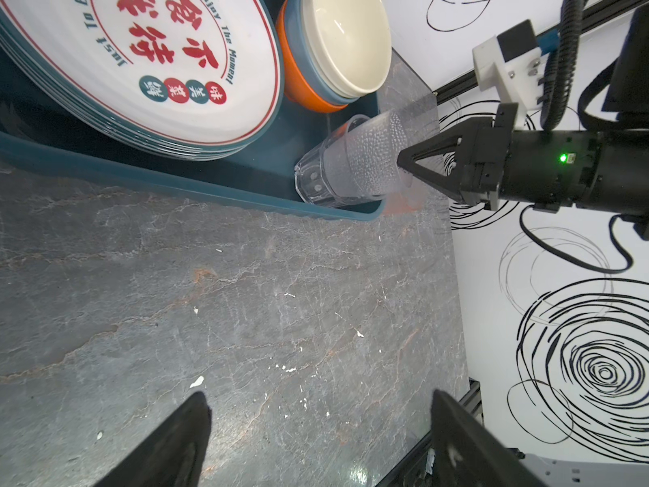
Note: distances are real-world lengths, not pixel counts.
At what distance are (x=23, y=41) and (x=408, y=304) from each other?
507 mm

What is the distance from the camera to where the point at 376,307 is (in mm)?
417

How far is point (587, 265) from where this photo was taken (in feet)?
1.862

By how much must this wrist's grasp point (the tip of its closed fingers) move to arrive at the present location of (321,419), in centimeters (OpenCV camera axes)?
(-0.2, 13.8, 21.8)

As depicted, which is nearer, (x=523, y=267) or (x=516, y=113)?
(x=516, y=113)

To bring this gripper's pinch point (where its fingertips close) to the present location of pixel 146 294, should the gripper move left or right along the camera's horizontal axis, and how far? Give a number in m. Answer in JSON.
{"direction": "left", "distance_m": 0.134}

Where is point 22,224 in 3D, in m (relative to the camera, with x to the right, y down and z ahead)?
(-0.184, -0.011, 0.164)

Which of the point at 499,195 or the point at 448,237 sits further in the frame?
the point at 448,237

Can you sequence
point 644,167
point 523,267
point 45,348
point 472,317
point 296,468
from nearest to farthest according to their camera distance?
point 45,348 → point 644,167 → point 296,468 → point 523,267 → point 472,317

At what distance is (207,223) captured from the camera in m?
0.247

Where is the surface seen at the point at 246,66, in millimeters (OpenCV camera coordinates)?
(-74, -155, 258)

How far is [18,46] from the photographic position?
142mm

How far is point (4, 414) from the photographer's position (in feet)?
0.488

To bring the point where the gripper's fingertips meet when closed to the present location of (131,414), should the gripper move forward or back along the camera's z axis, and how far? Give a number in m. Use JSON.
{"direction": "forward", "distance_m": 0.095}

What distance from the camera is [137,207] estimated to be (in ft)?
0.687

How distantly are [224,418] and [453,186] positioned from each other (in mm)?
283

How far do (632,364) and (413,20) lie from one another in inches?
29.97

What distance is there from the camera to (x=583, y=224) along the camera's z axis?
578mm

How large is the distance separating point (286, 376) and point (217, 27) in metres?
0.320

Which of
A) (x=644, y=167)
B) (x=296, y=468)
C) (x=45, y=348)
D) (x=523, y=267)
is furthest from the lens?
(x=523, y=267)

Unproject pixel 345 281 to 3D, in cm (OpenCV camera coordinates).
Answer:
(2.9, 4.9, 37.4)

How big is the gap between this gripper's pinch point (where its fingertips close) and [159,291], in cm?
17.5

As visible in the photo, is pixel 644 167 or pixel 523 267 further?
pixel 523 267

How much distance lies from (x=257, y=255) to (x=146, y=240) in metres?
0.099

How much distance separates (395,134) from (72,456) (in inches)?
13.03

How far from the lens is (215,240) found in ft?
0.821

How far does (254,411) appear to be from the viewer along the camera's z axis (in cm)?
25.5
